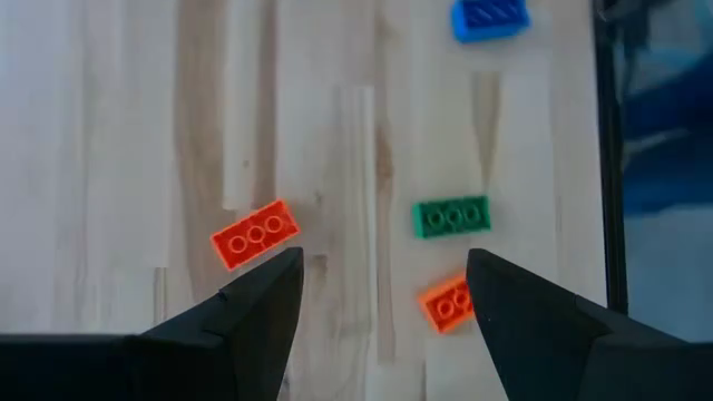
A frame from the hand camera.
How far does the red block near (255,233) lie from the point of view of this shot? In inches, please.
11.6 in

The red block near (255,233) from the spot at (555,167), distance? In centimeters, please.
29.6 cm

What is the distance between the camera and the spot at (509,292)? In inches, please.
3.3 in

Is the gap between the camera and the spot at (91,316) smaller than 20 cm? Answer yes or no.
No

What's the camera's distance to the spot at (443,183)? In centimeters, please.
34.5 cm

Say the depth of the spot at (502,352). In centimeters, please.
8.6 cm

